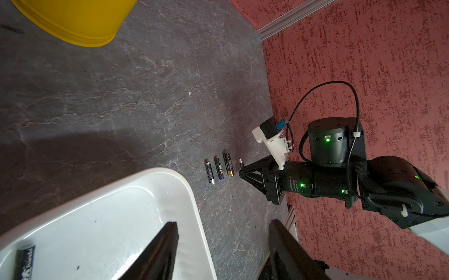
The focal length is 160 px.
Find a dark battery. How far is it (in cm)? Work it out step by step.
Location: (215, 159)
Edges: (216, 157), (222, 179)
Apparent span = √((222 - 216)² + (179 - 157)²) = 23 px
Physical span ≈ 4.6 cm
Distance from the camera = focal length · physical span / apparent span = 160 · 4.6 / 23 = 32.0 cm
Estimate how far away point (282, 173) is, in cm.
30.1
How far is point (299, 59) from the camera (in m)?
0.64
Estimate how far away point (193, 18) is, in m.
0.33
